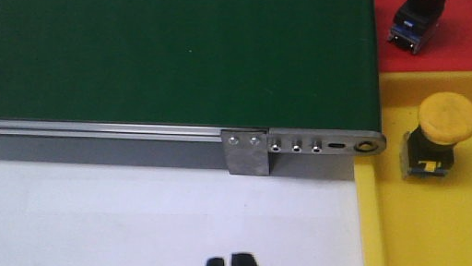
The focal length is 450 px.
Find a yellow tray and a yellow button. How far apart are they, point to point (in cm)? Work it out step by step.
Yellow tray: pixel (443, 238), depth ≈ 33.9 cm
Yellow button: pixel (447, 115), depth ≈ 29.8 cm
Gap in the image plane ≈ 8.8 cm
Depth gap = 33.9 − 29.8 = 4.1 cm
Total distance = √(gap in the image plane² + depth gap²) = √(8.8² + 4.1²) = 9.7 cm
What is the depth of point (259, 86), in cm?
33.2
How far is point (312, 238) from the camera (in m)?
0.351
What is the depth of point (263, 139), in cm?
32.2
